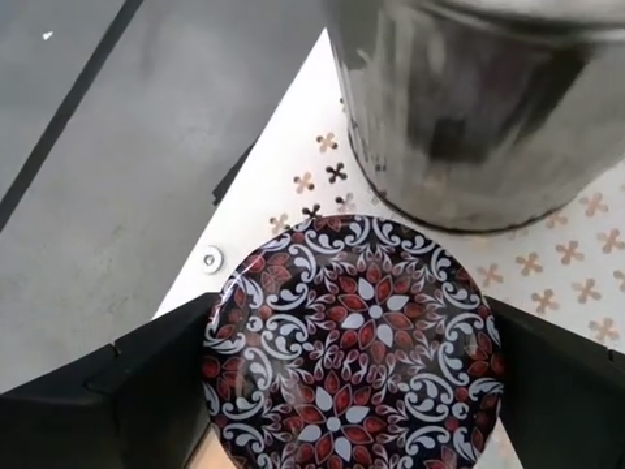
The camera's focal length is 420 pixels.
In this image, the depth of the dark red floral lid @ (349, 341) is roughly 86 mm.
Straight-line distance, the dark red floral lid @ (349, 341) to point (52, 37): 1954 mm.
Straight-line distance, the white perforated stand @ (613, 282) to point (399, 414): 78 mm.
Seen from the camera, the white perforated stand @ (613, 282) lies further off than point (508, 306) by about 21 mm.
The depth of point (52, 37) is 1578 mm.
